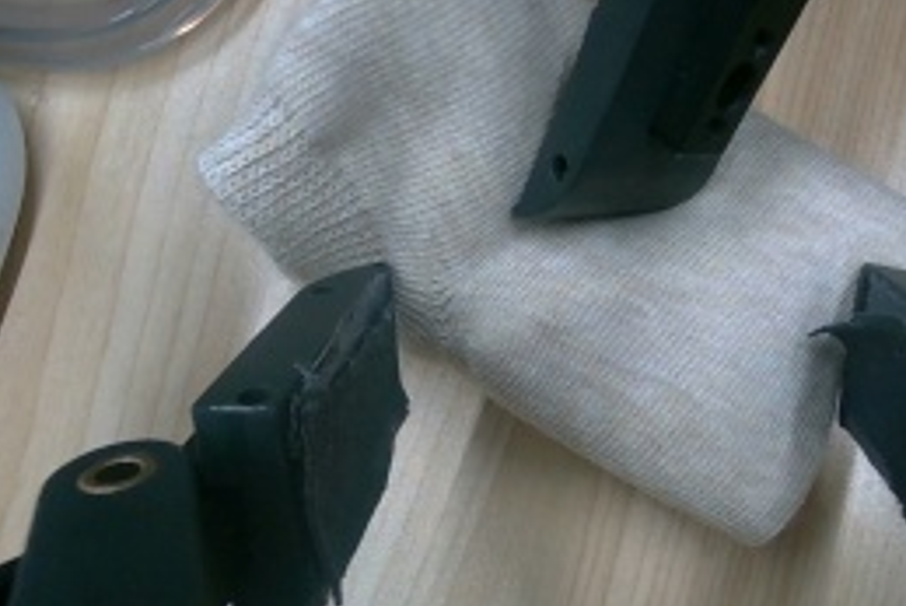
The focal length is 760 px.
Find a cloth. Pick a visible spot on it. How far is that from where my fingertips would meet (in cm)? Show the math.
Where the fingertips would meet: at (604, 300), depth ≈ 10.8 cm
Cloth: at (627, 324), depth ≈ 8.9 cm
Forward = object depth − fingertip depth = 8.9 − 10.8 = -1.9 cm
Right of the fingertips ≈ 0.2 cm
Down from the fingertips ≈ 0.4 cm
Straight-line distance = √(forward² + right² + down²) = √((-1.9)² + 0.2² + 0.4²) = 2.0 cm
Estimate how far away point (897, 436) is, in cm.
7.9
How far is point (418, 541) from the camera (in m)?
0.12
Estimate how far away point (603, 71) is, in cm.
8.6
